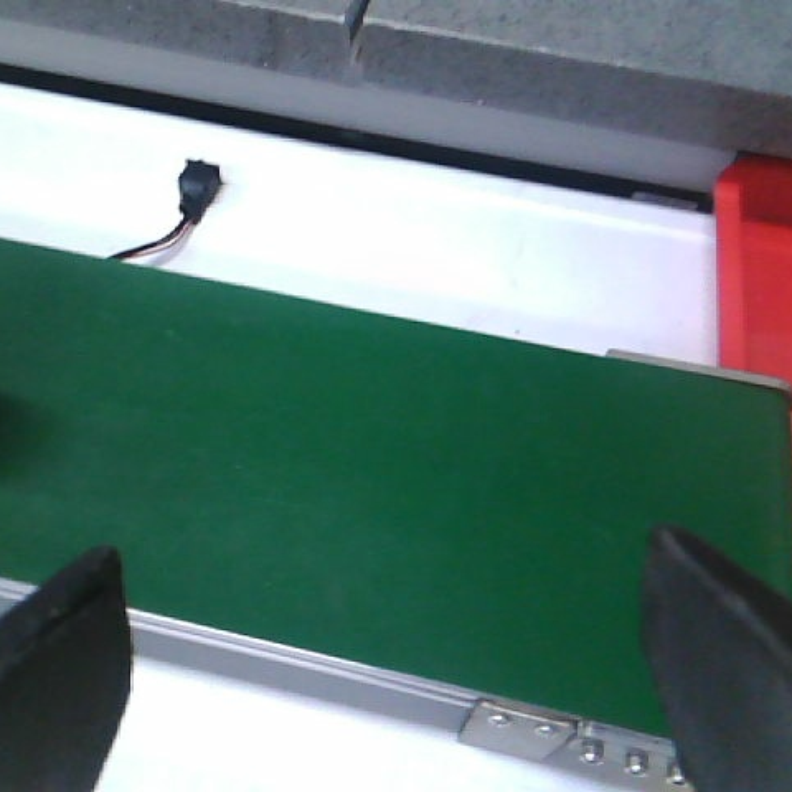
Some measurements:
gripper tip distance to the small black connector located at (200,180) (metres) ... 0.399
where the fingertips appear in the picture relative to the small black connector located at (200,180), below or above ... below
